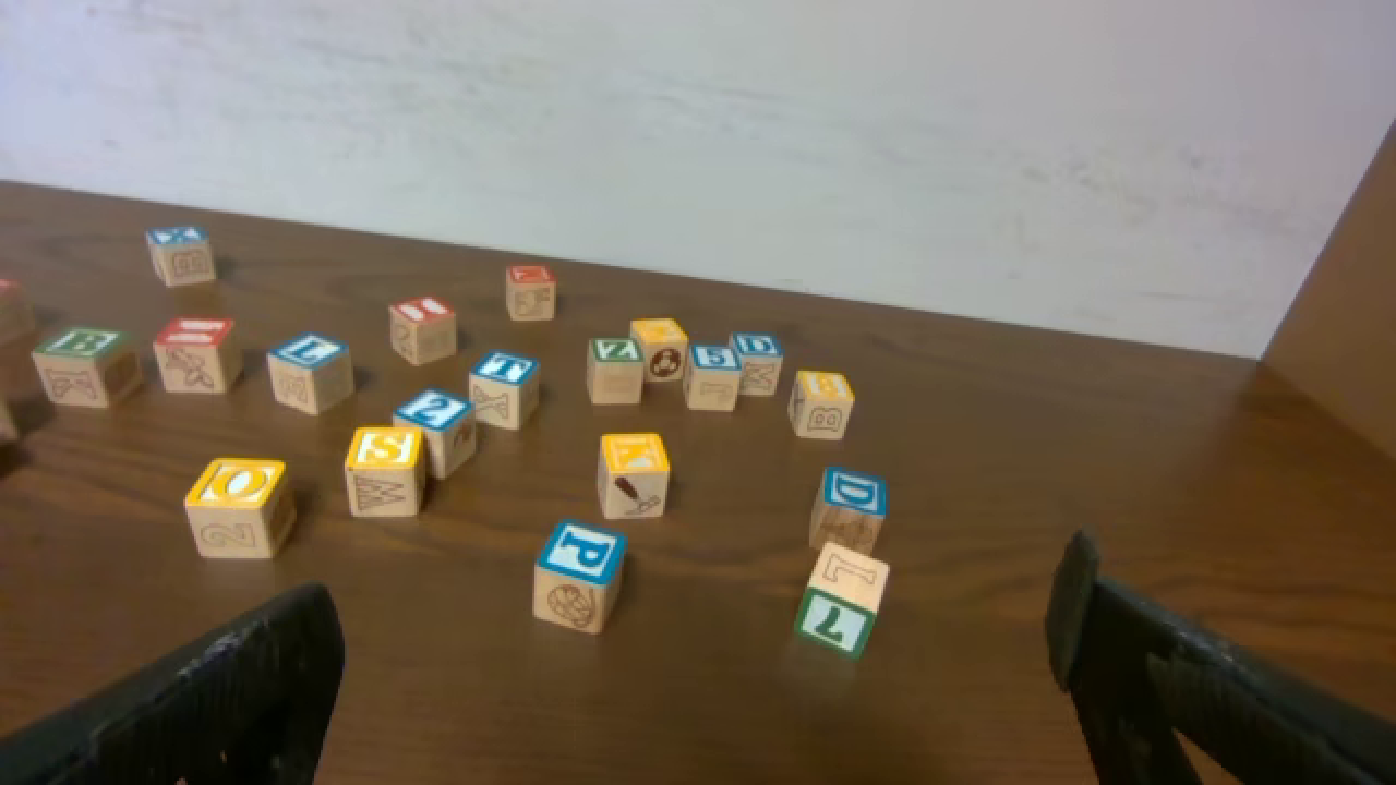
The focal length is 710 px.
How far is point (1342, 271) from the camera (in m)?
0.593
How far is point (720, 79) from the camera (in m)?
0.534
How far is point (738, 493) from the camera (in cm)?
37.9
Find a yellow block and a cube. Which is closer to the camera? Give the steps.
Yellow block: pixel (633, 450), depth ≈ 34.6 cm
Cube: pixel (579, 565), depth ≈ 27.9 cm
Comparison: 27.9 < 34.6
Answer: cube
